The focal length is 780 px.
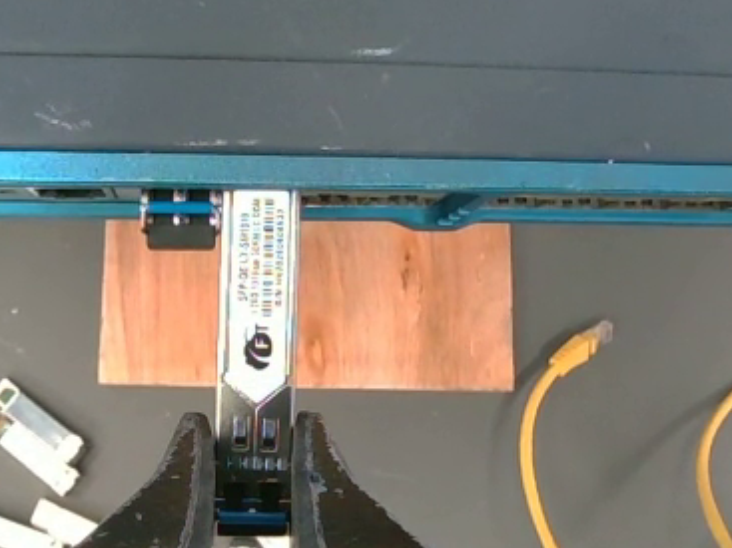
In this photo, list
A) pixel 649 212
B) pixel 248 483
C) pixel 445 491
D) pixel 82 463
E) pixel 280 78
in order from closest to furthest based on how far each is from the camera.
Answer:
pixel 248 483, pixel 280 78, pixel 649 212, pixel 82 463, pixel 445 491

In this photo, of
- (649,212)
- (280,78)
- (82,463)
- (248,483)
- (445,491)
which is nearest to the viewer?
(248,483)

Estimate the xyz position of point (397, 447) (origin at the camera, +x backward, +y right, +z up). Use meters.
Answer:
(-0.422, 0.017, -0.094)

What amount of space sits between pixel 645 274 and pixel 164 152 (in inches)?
15.37

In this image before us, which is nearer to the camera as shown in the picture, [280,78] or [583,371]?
[280,78]

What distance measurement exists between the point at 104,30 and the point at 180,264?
295 millimetres

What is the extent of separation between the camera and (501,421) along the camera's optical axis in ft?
1.425

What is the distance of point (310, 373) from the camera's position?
1.353ft

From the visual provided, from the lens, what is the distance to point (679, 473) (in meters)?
0.447

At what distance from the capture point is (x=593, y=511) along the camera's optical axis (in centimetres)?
43.4

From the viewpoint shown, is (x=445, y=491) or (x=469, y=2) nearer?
(x=469, y=2)

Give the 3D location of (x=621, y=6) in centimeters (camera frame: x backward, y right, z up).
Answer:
(-14.4, 4.4, 4.6)

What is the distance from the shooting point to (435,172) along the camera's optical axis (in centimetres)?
13.3

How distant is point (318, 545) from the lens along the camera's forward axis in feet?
0.282

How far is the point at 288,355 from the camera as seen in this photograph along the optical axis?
130mm

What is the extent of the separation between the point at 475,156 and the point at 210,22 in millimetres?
49

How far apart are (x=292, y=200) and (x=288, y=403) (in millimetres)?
34

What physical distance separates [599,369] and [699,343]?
6.2 cm

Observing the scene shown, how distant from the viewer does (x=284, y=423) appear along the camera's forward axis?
0.129m

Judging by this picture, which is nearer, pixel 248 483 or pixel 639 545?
pixel 248 483

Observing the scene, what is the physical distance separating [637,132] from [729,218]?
2.24 inches

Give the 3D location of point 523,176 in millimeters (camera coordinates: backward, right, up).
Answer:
(-136, 26, 16)

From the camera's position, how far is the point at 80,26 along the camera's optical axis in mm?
124
